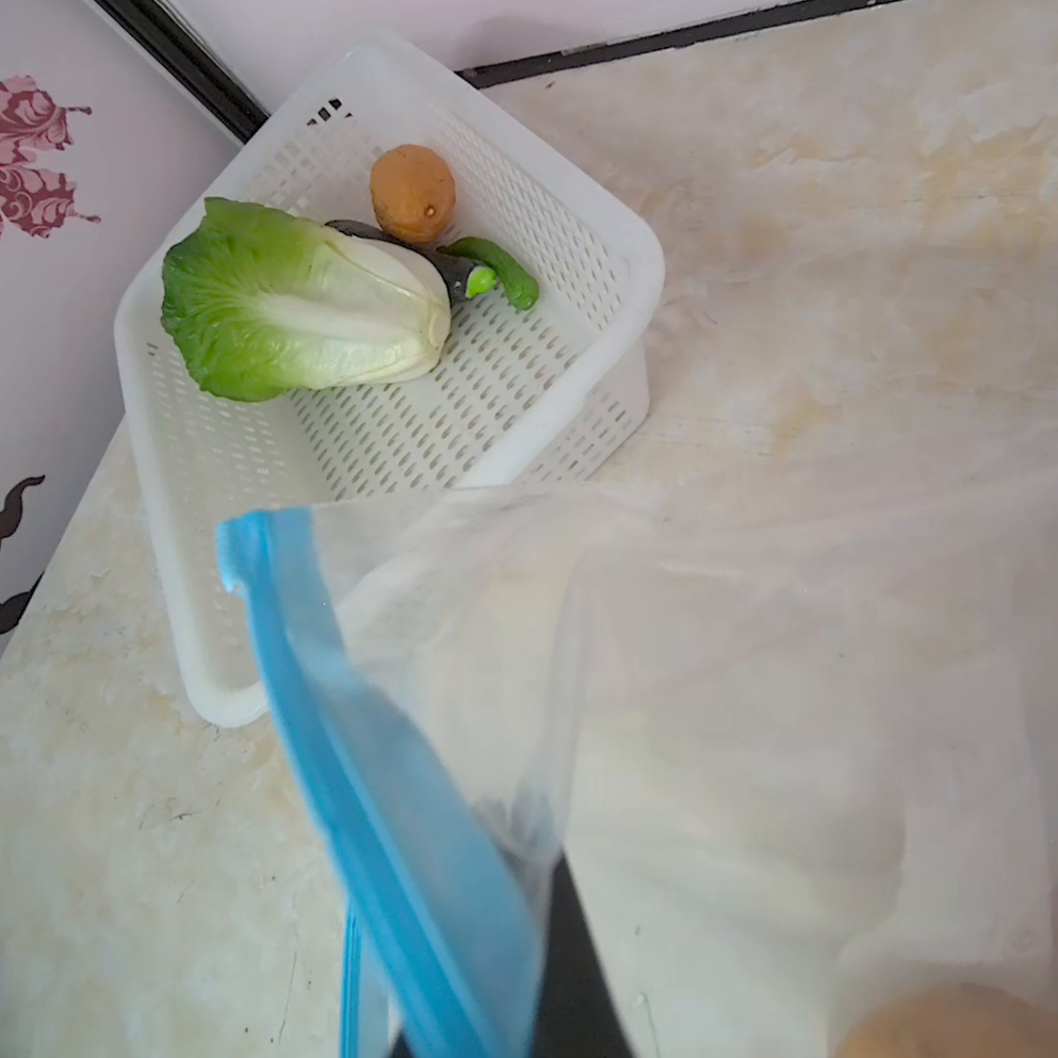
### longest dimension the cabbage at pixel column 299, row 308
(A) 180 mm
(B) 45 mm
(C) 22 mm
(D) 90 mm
(A)

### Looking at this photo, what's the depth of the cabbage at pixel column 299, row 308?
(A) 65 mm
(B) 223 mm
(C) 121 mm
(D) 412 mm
(D)

